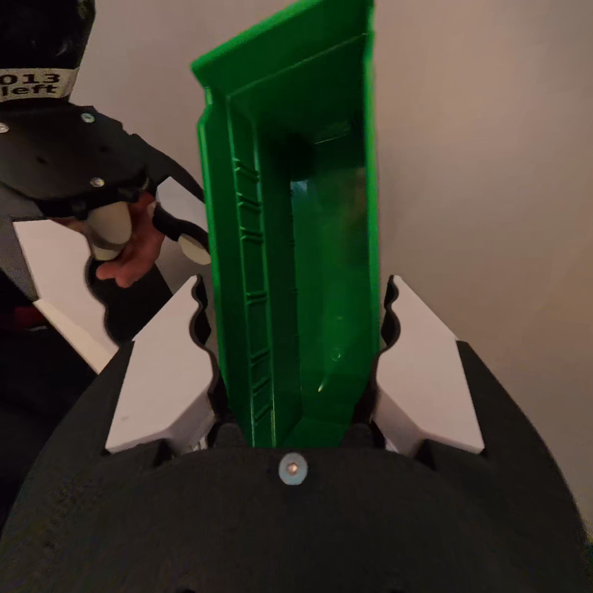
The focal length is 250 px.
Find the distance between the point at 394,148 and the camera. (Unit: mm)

About 198 millimetres.

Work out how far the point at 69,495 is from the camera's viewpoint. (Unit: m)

About 0.049 metres.

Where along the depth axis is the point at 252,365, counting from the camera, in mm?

About 176 millimetres.

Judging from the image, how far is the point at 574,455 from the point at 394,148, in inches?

About 10.1 inches.

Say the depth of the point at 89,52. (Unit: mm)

About 340 millimetres.

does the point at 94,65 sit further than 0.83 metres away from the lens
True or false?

False.

